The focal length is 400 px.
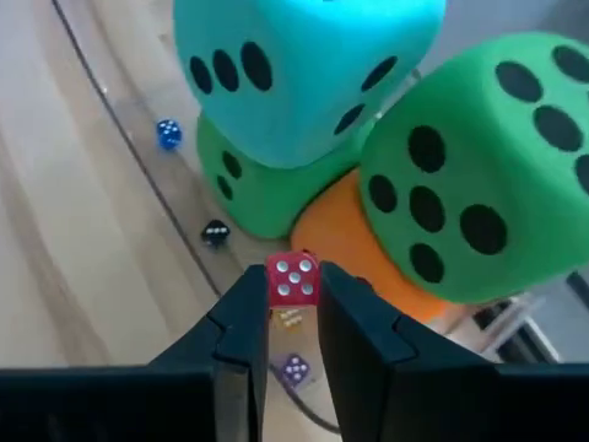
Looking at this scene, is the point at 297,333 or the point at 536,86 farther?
the point at 297,333

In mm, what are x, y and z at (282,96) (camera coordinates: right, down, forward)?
(-4, -44, 141)

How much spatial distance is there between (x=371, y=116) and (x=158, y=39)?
21.1 cm

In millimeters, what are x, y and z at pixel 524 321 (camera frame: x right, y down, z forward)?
(156, 68, 285)

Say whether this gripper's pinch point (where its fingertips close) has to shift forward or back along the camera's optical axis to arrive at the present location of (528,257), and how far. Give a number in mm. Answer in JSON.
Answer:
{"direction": "forward", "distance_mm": 23}

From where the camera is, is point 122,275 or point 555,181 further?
point 122,275

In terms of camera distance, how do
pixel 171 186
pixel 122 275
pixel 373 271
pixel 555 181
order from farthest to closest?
pixel 171 186, pixel 122 275, pixel 373 271, pixel 555 181

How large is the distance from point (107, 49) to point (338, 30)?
0.794 feet

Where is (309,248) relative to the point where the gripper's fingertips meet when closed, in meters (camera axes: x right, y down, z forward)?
(0.007, -0.003, 0.121)

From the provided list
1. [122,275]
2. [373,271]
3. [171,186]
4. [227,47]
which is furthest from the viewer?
[171,186]

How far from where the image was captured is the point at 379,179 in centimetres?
17.4

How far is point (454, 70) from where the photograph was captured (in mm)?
139

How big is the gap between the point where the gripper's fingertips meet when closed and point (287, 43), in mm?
77

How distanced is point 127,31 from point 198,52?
7.44 inches

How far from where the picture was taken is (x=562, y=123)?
0.435 ft

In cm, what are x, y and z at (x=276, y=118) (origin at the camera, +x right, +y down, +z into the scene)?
(-0.7, -3.9, 15.1)

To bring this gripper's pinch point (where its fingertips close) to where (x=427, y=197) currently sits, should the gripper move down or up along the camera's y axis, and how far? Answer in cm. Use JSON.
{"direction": "up", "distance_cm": 2.7}

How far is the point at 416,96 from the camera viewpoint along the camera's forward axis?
14.5cm

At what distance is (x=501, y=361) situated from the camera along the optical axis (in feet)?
0.91

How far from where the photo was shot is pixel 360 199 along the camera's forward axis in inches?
7.71

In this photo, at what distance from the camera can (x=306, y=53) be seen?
0.13m

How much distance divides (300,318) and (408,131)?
0.14 m

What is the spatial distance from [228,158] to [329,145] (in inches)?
2.34

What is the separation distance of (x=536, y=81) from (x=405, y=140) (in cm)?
4.4

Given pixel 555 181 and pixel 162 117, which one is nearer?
pixel 555 181

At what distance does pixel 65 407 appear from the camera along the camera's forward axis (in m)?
0.03

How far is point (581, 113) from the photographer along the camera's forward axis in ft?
0.45
